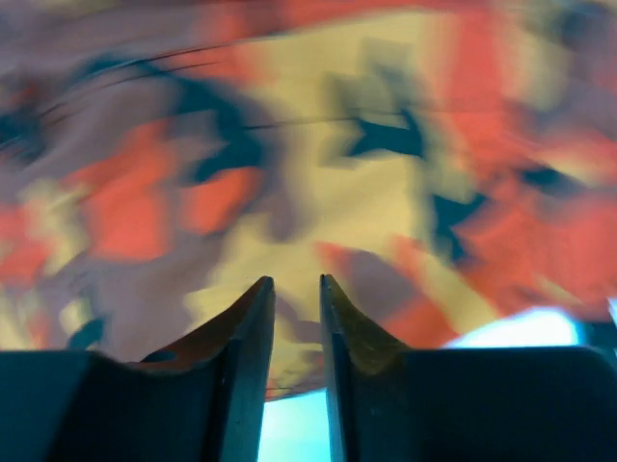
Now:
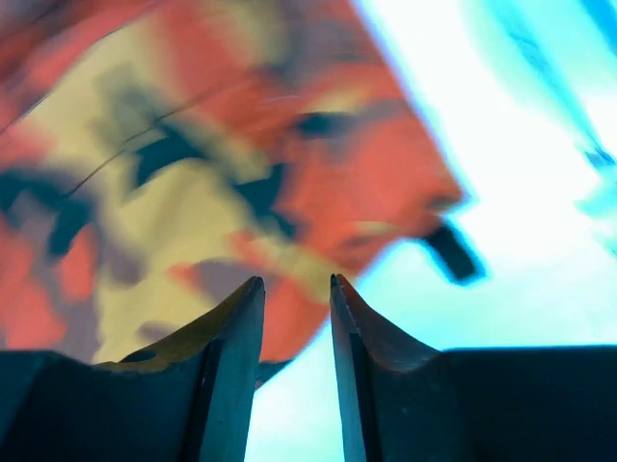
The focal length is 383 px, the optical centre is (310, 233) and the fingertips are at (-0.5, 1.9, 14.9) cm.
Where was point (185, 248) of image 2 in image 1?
[350, 231]
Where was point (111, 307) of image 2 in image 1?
[246, 254]
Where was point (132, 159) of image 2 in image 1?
[356, 131]
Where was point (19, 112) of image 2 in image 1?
[251, 33]
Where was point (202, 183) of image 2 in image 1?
[406, 180]
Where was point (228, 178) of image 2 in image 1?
[430, 186]
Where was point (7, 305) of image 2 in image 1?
[113, 206]
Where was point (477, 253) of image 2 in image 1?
out of view
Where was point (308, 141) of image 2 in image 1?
[526, 188]
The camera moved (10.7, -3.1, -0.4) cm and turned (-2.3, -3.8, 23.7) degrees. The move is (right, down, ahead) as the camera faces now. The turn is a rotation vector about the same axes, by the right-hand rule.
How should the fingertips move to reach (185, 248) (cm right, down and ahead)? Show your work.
Same point in image 1: (350, 231)
Lens distortion: small
With the camera's turn undone = (350, 231) rotated by (2.3, 3.8, -23.7) degrees = (368, 195)
Parallax in x = 368 - 185 = 183 px
Pixels from centre = 368 - 310 = 58 px
Depth = (focal length * move right - pixels from centre * move ahead) / parallax = (383 * 10.7 - 58 * (-0.4)) / 183 = (4098.1 - (-23.2)) / 183 = 4121.3 / 183 = 22.5 cm
Right of the camera = (x - centre x) * depth / focal length = (185 - 310) * 22.5 / 383 = -7.3 cm
Down from the camera = (y - centre y) * depth / focal length = (248 - 233) * 22.5 / 383 = 0.9 cm
Offset = (right, down, depth) - fingertips = (-7.3, 0.9, 22.5) - (-0.5, 1.9, 14.9) = (-6.8, -1.0, 7.6) cm
Between the fingers? no
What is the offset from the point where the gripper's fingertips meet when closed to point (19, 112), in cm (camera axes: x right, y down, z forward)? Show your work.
Same point in image 1: (251, 33)
Lens distortion: small
With the camera's turn undone = (251, 33) rotated by (2.3, 3.8, -23.7) degrees = (196, 53)
Parallax in x = 196 - 19 = 177 px
Pixels from centre = 196 - 310 = -114 px
Depth = (focal length * move right - pixels from centre * move ahead) / parallax = (383 * 10.7 - (-114) * (-0.4)) / 177 = (4098.1 - 45.6) / 177 = 4052.5 / 177 = 22.9 cm
Right of the camera ≈ -17.7 cm
Down from the camera ≈ -7.4 cm
Offset = (right, down, depth) - fingertips = (-17.7, -7.4, 22.9) - (-0.5, 1.9, 14.9) = (-17.2, -9.3, 8.0) cm
Between the fingers? no
